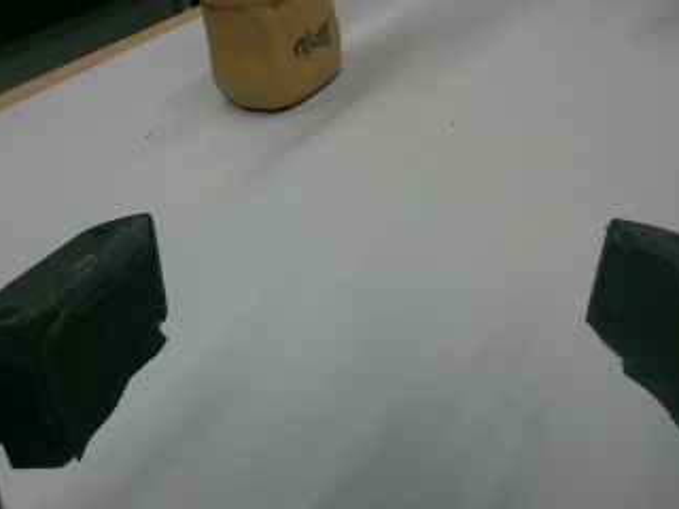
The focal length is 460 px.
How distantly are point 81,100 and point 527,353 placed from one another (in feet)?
1.127

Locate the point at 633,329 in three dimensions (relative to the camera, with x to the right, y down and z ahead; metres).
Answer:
(0.052, 0.013, 0.080)

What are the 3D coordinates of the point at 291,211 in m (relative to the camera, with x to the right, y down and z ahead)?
(-0.022, -0.020, 0.214)

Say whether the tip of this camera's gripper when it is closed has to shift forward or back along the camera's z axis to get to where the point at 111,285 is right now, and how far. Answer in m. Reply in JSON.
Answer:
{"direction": "back", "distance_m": 0.036}

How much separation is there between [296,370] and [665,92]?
0.242m

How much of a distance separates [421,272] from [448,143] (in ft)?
0.294

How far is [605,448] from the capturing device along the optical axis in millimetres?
124

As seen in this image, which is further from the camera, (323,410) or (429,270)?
(429,270)

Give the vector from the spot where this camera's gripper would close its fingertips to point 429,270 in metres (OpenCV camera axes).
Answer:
(0.024, 0.004, 0.066)

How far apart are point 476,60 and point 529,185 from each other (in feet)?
0.435

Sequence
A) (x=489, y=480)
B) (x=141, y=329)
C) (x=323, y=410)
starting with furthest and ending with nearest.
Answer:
1. (x=323, y=410)
2. (x=489, y=480)
3. (x=141, y=329)

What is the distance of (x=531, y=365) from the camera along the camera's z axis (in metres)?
0.144

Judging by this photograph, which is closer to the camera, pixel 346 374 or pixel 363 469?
pixel 363 469

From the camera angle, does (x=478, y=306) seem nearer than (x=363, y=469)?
No

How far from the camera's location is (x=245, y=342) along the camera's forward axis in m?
0.166

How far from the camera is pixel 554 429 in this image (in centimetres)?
13.0

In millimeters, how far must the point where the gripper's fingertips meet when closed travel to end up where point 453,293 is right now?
65

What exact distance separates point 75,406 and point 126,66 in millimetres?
374

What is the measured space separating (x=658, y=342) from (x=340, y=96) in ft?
0.805

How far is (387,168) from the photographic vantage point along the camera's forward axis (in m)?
0.227

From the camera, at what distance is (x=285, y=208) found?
0.216 meters

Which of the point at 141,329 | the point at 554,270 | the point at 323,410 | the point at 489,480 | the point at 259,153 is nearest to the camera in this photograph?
the point at 141,329

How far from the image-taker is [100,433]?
0.486ft

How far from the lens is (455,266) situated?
178 mm

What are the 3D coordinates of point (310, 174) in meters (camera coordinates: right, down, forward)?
(-0.014, -0.040, 0.232)

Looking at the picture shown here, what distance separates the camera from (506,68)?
0.926 feet

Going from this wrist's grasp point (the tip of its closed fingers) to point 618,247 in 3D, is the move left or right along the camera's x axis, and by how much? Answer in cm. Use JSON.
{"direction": "right", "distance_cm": 3.9}
